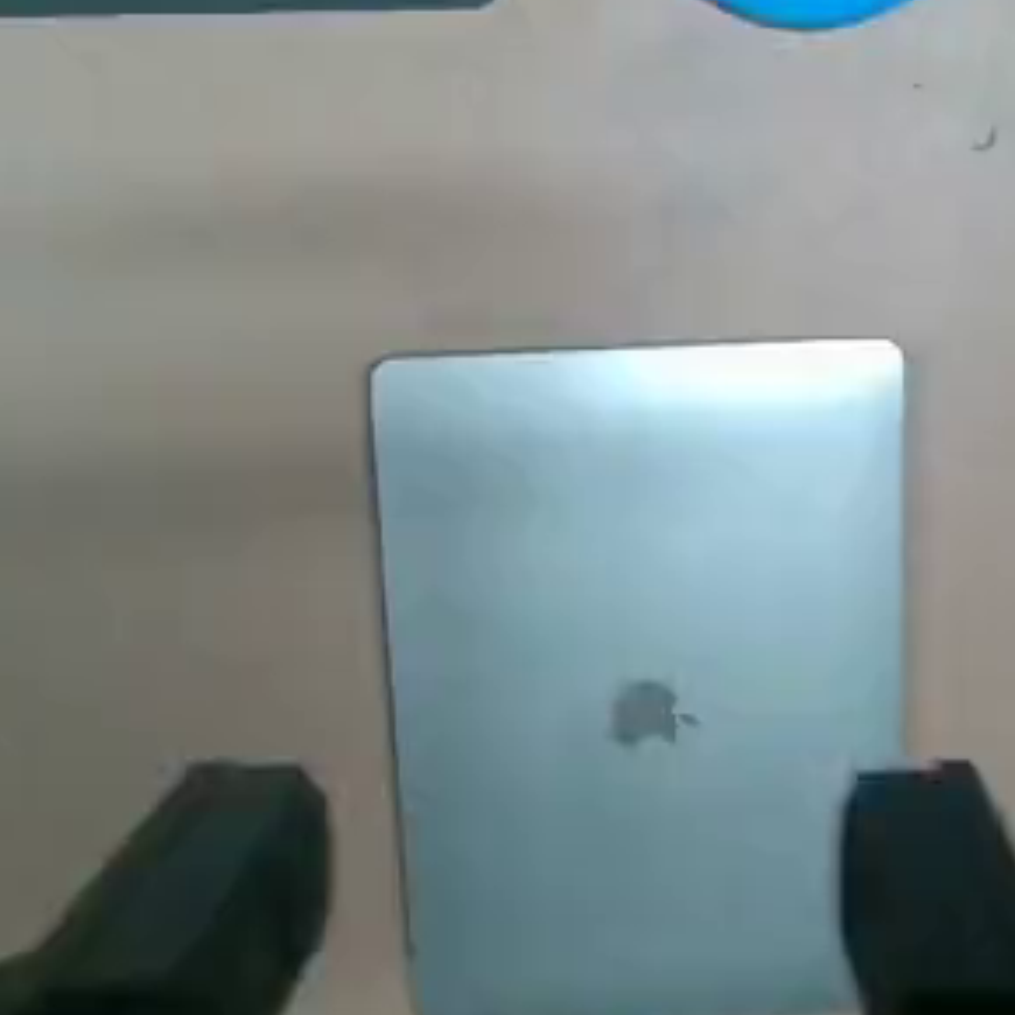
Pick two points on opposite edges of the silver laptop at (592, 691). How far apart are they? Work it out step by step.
Physical span ~ 21.3 cm
Edge pixels: (394, 700), (901, 678)
Span in the image = sqrt((901 - 394)**2 + (700 - 678)**2) = 507 px
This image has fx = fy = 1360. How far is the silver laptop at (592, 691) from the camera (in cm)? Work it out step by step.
Distance = focal length * physical span / span in the image = 1360 * 21.3 / 507 = 57.1 cm
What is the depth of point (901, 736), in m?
0.582
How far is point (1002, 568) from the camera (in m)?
0.572
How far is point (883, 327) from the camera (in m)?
0.550
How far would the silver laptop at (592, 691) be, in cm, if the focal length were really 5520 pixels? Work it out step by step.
Distance = focal length * physical span / span in the image = 5520 * 21.3 / 507 = 231.9 cm
